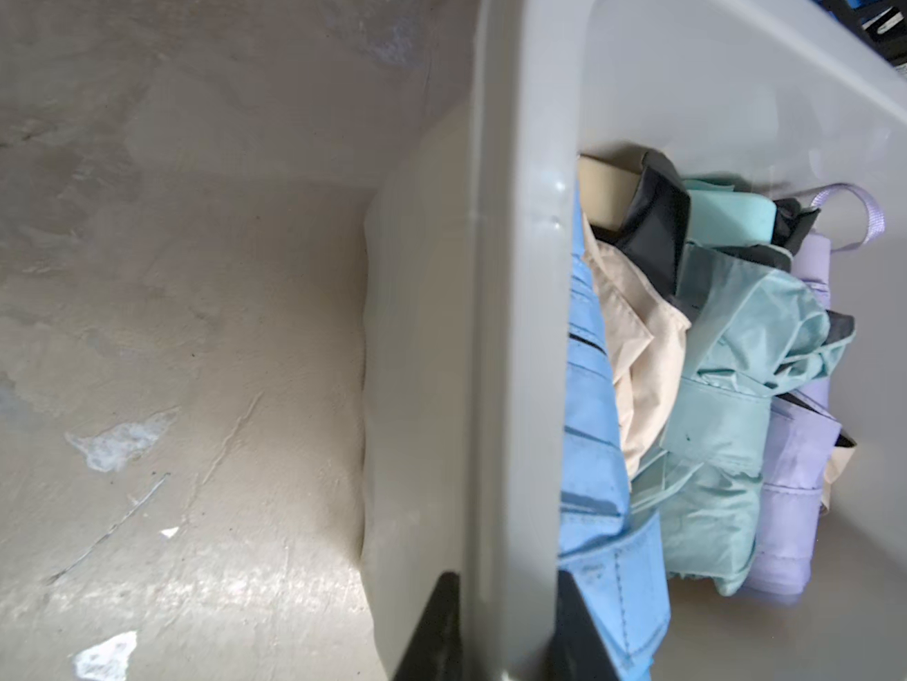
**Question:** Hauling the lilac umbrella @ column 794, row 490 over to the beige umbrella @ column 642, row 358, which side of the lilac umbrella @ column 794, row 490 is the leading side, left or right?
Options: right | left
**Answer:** left

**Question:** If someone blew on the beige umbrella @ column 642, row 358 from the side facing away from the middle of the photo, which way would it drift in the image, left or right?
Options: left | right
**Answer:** left

